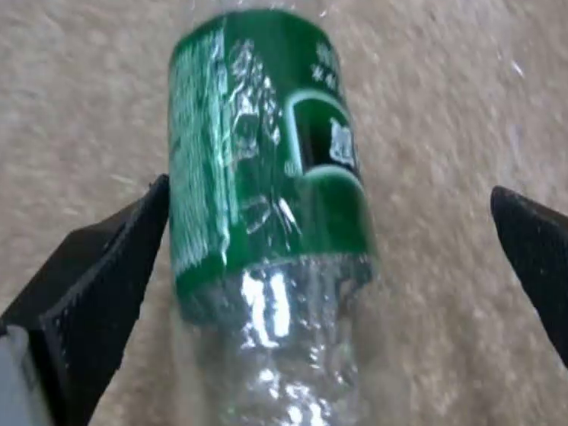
Locate the bottle and estimate the distance from the camera (inches). Answer: (265, 158), 4.0 inches
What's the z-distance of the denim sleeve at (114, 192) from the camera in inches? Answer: no denim sleeve in view
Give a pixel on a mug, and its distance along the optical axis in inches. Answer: not in view
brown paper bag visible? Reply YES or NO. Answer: NO
